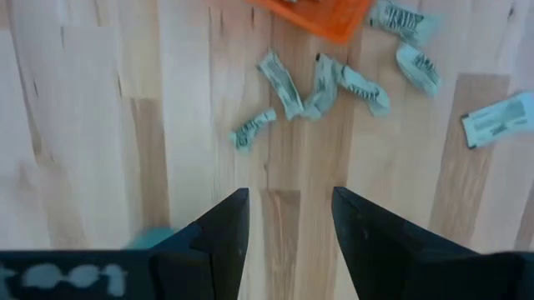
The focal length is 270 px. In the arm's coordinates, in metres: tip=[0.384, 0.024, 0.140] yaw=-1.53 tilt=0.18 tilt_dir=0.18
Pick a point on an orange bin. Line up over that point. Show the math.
Orange bin: at (330, 17)
Spot straight below the gripper: (284, 145)
Gap right in the picture ≈ 0.037 m
Gap up in the picture ≈ 0.109 m
Picture right, in the arm's axes = (cos(yaw), sin(yaw)) = (cos(-1.53), sin(-1.53)) = (0.041, -0.999)
Picture up, in the arm's axes = (-sin(yaw), cos(yaw)) = (0.999, 0.041)
Move = gap right × picture right + gap up × picture up = 0.037 × (0.041, -0.999) + 0.109 × (0.999, 0.041) = (0.110, -0.032) m
Goal = tip + move = (0.384, 0.024) + (0.110, -0.032) = (0.494, -0.008) m
Length of the move = √(0.110² + (-0.032)²) = 0.115 m
Lined up before moving (within 0.02 m)? 0.115 ≥ 0.02, so no
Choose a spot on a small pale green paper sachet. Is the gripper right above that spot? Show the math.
Small pale green paper sachet: at (271, 67)
Spot straight below the gripper: (284, 145)
Gap right in the picture ≈ -0.011 m
Gap up in the picture ≈ 0.070 m
Picture right, in the arm's axes = (cos(yaw), sin(yaw)) = (cos(-1.53), sin(-1.53)) = (0.041, -0.999)
Picture up, in the arm's axes = (-sin(yaw), cos(yaw)) = (0.999, 0.041)
Move = gap right × picture right + gap up × picture up = -0.011 × (0.041, -0.999) + 0.070 × (0.999, 0.041) = (0.069, 0.014) m
Goal = tip + move = (0.384, 0.024) + (0.069, 0.014) = (0.453, 0.038) m
Length of the move = √(0.069² + 0.014²) = 0.070 m
Lined up (within 0.02 m)? 0.070 ≥ 0.02, so no
